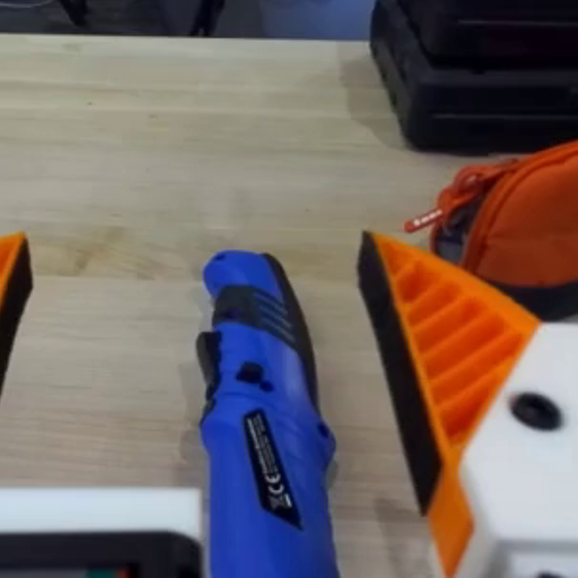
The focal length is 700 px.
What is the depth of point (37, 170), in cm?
48.4
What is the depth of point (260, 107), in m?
0.546
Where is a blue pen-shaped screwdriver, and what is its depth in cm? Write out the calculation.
Position in the image: (254, 395)
Edges: (202, 417), (320, 412)
Apparent size = √((320 − 202)² + (417 − 412)²) = 118 px
Actual size ≈ 5.0 cm
Distance from the camera = focal length × actual size ÷ apparent size = 700 × 5.0 ÷ 118 = 29.7 cm
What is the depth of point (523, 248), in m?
0.349
